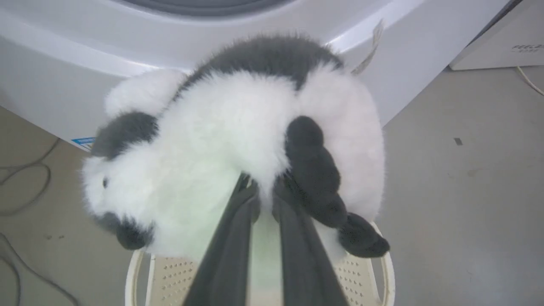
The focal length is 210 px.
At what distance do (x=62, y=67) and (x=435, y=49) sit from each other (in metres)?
0.436

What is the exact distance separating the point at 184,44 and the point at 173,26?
0.076 feet

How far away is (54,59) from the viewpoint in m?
0.215

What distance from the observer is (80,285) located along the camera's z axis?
37.8cm

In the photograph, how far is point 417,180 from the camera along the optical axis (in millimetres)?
456

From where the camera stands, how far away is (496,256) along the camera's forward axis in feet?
1.252

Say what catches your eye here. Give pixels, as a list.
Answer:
- plush toy (238, 128)
- basket (386, 270)

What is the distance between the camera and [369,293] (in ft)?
0.910

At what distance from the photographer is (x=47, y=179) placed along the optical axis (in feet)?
1.548

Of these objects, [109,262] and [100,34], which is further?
[109,262]

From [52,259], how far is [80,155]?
9.32 inches

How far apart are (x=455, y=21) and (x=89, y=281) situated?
0.693 meters

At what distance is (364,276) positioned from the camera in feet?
0.976

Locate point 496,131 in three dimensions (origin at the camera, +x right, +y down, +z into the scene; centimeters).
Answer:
(59.2, -4.4, 51.2)

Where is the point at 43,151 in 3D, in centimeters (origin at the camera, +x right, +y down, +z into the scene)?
(-57.8, 0.9, 50.3)

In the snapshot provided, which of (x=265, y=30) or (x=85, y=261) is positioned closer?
(x=265, y=30)

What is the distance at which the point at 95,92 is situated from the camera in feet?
0.871

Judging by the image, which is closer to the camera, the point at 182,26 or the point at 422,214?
the point at 182,26
